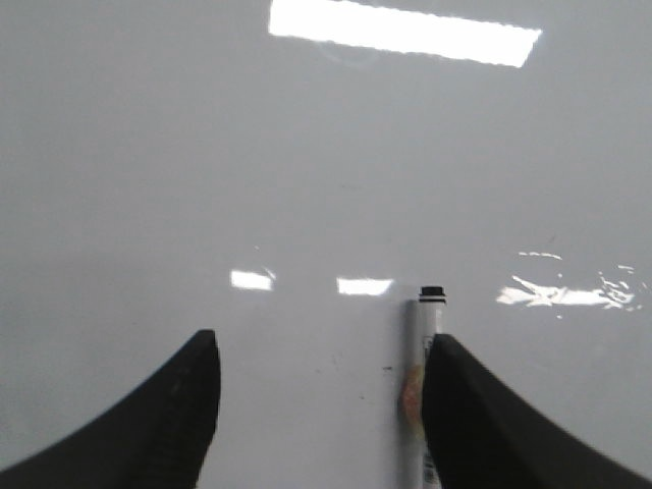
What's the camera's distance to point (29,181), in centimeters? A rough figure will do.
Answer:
26
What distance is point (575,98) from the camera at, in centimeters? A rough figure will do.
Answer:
35
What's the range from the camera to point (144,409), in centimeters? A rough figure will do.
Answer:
8
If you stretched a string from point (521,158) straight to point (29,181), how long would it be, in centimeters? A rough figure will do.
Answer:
29
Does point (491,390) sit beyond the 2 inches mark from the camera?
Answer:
yes
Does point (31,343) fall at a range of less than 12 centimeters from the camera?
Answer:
no
